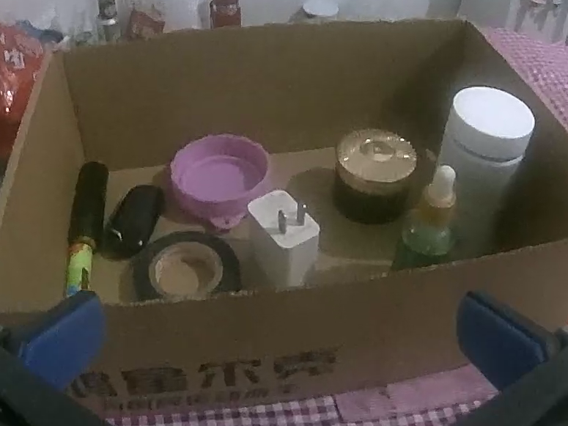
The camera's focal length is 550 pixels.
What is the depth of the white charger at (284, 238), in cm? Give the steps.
Real size ≈ 4.3 cm
Endpoints: (253, 247), (320, 229)
Size in the image = √((320 − 253)² + (247 − 229)²) = 69 px
Distance from the camera = focal length × real size ÷ size in the image = 550 × 4.3 ÷ 69 = 34.3 cm
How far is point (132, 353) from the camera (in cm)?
23.2
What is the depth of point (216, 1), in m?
1.41
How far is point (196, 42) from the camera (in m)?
0.38
